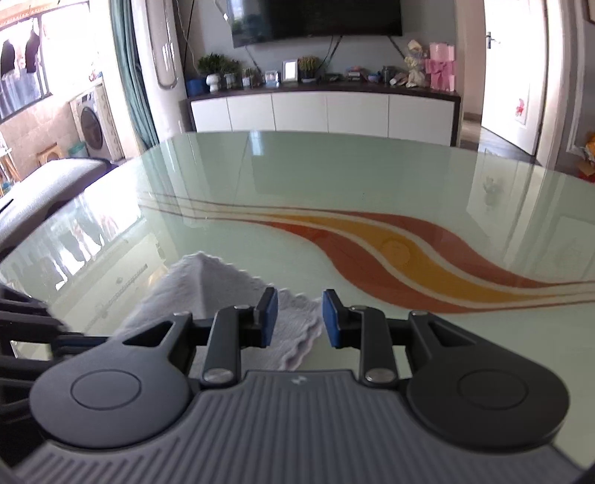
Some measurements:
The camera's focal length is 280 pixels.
* **extra depth of the spot at pixel (143, 60) over the spot at pixel (311, 159):** 115 cm
* **measured depth of the spot at pixel (344, 185):** 39 cm
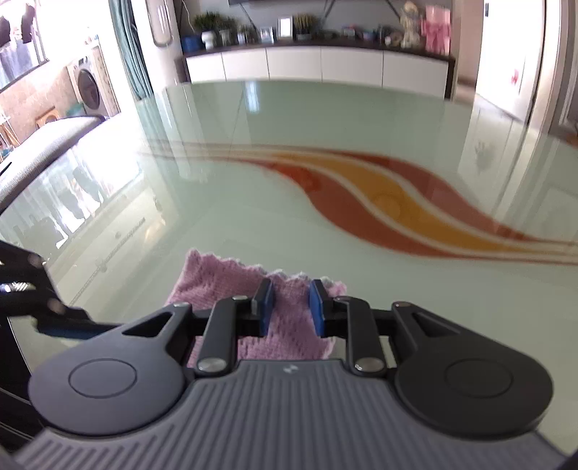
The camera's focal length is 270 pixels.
* **extra depth of the spot at pixel (458, 182) over the spot at pixel (501, 273):** 8 cm
* **measured depth of the spot at pixel (413, 176):** 25 cm
